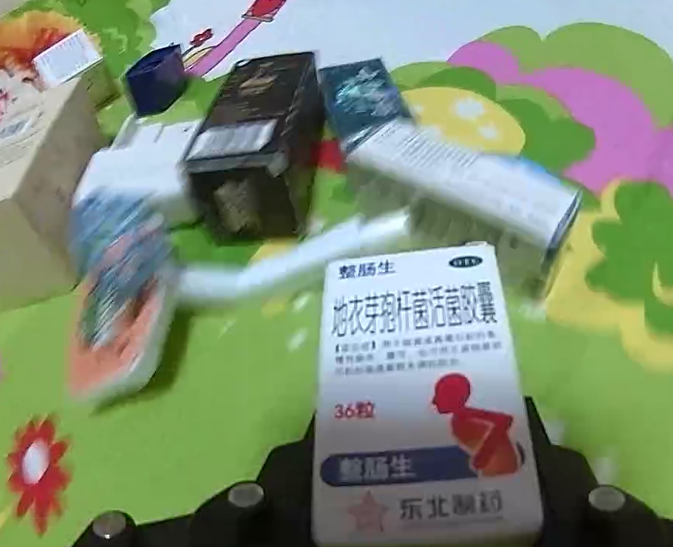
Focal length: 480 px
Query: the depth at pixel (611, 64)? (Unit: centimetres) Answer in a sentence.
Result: I'd estimate 18.9 cm.
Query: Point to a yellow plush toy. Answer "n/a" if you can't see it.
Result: n/a
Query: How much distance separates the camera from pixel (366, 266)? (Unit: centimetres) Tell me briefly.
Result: 11.0 cm or so.
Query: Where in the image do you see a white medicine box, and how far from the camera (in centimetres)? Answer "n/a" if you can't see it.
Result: (422, 397), 8.7 cm
